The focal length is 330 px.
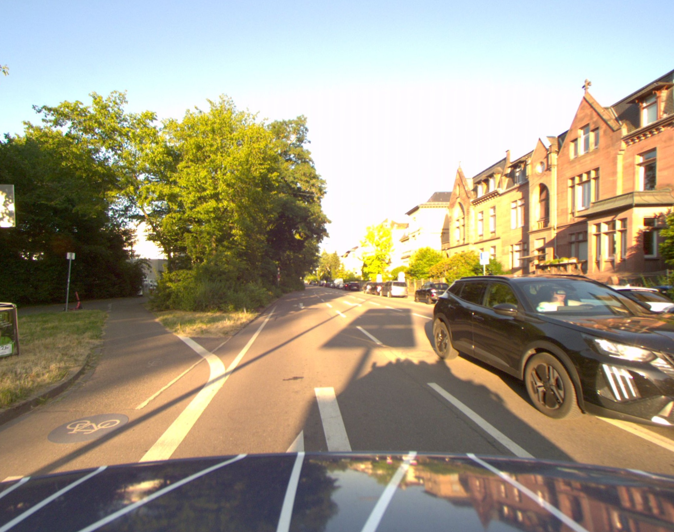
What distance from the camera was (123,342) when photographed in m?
8.39

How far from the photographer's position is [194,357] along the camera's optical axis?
7.27m

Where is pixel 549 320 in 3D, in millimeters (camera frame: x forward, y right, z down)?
(5020, 2969, 801)

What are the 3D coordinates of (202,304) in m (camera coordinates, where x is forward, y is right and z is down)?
(14.39, -6.24, 1.76)

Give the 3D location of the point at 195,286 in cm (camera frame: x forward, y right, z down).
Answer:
(1519, -691, 97)

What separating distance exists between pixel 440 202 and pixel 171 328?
52356mm

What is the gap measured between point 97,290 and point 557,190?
3721 centimetres

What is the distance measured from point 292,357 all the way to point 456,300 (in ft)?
11.8

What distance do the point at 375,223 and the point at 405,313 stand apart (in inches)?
2286

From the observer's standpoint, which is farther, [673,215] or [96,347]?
[673,215]

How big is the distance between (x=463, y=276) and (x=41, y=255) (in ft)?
106

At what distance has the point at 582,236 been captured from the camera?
25835mm

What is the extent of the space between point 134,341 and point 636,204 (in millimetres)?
24654

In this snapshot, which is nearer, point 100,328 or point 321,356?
point 321,356

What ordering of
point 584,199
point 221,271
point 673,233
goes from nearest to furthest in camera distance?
point 221,271
point 673,233
point 584,199

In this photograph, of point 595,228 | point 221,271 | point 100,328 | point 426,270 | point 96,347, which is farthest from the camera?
point 426,270

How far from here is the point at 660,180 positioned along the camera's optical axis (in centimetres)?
2095

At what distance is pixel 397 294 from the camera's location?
3097cm

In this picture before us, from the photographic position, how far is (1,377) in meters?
4.85

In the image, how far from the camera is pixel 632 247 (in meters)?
20.0

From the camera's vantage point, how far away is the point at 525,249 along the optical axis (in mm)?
31901

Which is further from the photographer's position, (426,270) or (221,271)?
(426,270)

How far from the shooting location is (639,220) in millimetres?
20027
